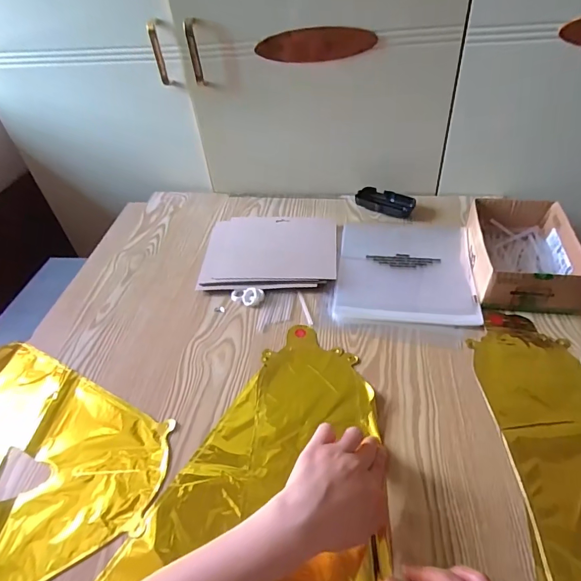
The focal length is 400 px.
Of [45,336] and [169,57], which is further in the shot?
[169,57]

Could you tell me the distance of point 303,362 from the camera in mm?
535

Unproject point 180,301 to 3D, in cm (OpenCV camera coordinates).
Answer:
(-17.4, 1.7, 63.8)

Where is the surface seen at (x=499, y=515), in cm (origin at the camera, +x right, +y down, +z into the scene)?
(19.9, 21.4, 39.0)

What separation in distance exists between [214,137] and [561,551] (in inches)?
30.82

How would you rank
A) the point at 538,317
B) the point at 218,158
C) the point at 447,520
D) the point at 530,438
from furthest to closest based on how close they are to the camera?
the point at 218,158, the point at 538,317, the point at 530,438, the point at 447,520

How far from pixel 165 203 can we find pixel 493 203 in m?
0.64

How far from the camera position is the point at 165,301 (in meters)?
0.64

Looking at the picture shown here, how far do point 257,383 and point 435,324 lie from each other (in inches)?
10.22

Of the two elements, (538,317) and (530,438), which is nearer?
(530,438)

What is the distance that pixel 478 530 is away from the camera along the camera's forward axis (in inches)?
15.07

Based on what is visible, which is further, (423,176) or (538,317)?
(423,176)

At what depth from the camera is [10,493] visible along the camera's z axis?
17.57 inches

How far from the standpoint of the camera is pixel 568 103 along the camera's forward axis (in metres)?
0.79

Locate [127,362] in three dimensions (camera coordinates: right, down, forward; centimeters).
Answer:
(-22.6, 9.9, 56.1)

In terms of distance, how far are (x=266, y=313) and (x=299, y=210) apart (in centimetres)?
28.4

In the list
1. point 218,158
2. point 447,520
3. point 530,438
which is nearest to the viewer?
point 447,520

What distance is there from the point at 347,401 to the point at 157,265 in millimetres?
421

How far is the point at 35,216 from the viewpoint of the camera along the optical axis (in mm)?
1052

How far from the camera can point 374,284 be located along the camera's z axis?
62.2cm

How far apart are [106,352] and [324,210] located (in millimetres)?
466

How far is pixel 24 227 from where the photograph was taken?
40.85 inches

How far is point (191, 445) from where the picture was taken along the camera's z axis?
1.529ft
